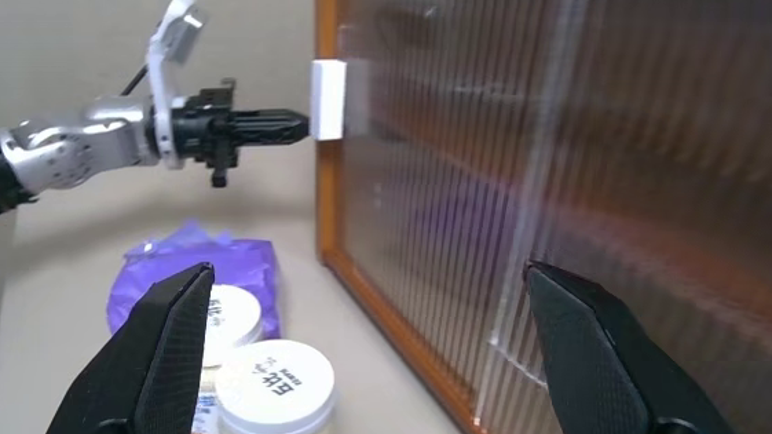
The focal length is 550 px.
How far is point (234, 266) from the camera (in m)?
0.377
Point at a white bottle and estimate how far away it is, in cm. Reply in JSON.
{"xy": [274, 387], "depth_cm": 24.0}
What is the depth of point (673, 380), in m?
0.071
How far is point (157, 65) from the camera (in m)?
0.404
